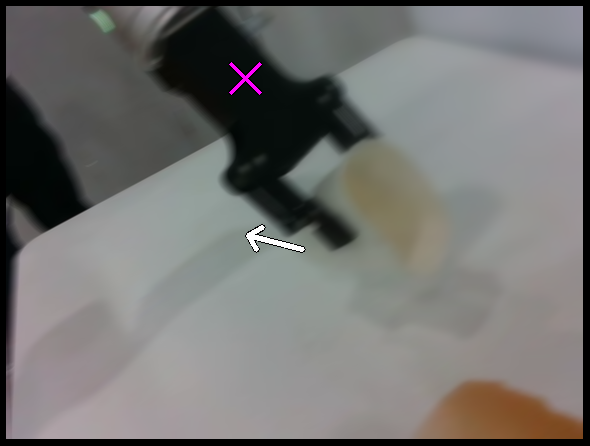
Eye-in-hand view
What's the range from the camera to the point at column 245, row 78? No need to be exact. ~27 cm
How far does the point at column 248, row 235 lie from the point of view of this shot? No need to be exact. ~51 cm
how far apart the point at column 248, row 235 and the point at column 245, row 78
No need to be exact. ~26 cm
